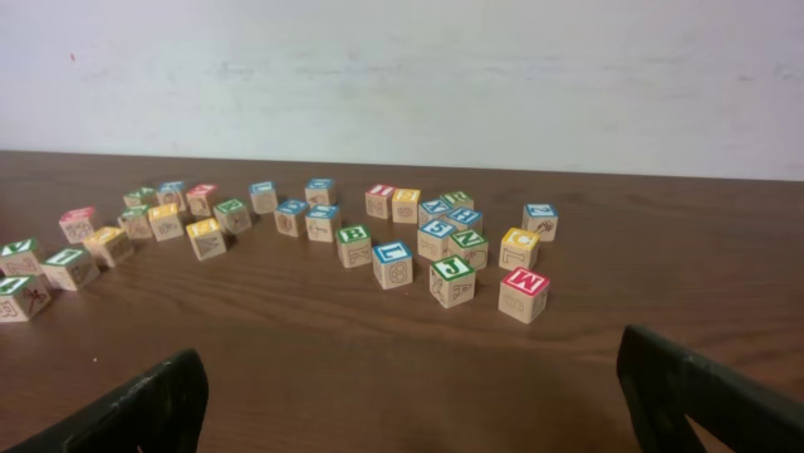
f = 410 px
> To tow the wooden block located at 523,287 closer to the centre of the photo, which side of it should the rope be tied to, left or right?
left
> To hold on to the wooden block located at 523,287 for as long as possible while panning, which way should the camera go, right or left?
right
